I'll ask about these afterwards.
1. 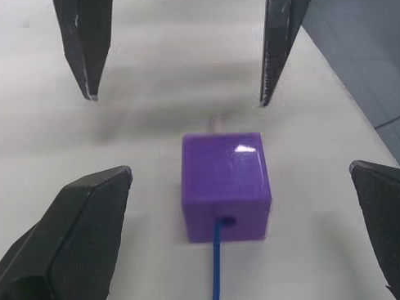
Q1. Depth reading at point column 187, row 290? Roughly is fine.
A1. 4 inches

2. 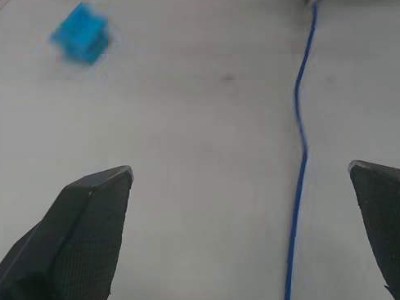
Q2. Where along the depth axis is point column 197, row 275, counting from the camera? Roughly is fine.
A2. 6 inches

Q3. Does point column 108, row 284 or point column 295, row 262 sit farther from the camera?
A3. point column 295, row 262

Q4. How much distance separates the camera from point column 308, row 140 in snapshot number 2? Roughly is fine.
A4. 7 inches

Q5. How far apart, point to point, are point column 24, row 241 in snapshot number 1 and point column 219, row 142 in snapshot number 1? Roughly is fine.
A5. 3 inches

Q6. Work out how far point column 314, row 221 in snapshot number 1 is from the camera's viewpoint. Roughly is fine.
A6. 5 inches

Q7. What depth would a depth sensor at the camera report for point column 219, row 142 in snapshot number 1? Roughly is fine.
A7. 4 inches

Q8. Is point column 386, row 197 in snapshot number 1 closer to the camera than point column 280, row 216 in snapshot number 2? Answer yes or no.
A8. yes

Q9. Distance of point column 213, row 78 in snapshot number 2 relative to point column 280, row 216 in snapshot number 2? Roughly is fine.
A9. 4 inches

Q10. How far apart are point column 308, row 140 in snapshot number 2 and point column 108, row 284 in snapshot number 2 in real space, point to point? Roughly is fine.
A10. 5 inches

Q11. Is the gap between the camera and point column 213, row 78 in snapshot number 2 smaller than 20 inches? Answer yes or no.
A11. yes

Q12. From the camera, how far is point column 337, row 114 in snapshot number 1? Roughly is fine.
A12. 6 inches

